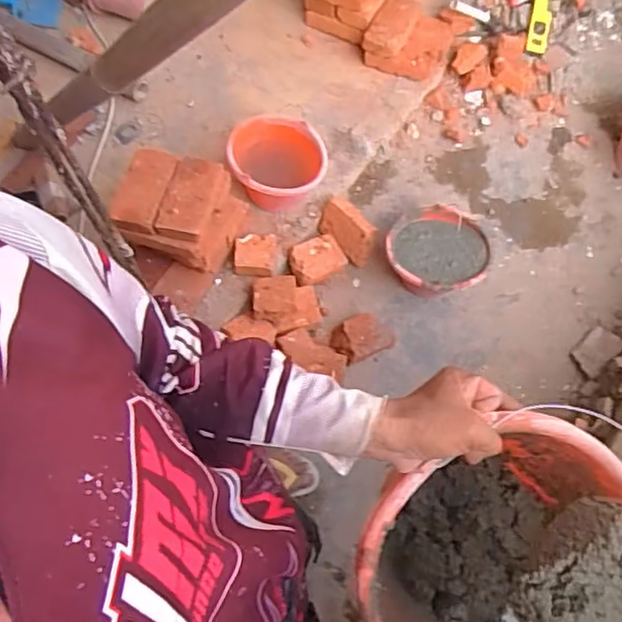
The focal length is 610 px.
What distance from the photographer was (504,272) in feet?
5.641

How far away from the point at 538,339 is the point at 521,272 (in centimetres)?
20.1

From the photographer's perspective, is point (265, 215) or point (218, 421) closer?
point (218, 421)

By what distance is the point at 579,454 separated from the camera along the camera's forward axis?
0.540 meters

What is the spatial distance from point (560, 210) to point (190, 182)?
3.641 feet

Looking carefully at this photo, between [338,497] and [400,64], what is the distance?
4.327 ft

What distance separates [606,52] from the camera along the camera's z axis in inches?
83.23

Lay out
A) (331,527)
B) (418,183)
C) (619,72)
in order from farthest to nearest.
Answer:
(619,72) > (418,183) > (331,527)

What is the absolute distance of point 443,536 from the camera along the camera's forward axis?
1.967 ft

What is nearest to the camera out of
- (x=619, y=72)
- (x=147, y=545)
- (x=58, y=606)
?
(x=58, y=606)

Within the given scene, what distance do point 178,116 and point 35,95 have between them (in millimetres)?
1330

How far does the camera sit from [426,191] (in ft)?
6.053

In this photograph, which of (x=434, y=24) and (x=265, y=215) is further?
(x=434, y=24)

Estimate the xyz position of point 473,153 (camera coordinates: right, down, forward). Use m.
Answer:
(0.513, -0.496, 1.913)

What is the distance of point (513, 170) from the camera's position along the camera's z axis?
1.896 m

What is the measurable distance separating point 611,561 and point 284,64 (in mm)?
1887

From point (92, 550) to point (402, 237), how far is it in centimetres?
143.8

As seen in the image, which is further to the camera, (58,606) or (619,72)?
(619,72)

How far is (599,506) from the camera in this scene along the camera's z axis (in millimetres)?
413

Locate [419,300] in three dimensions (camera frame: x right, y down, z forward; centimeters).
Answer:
(30.5, -2.9, 169.9)

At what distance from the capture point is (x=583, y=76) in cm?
206.2

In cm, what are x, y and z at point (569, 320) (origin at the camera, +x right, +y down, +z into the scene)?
(70.5, 2.6, 165.6)

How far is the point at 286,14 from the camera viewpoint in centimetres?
204.5
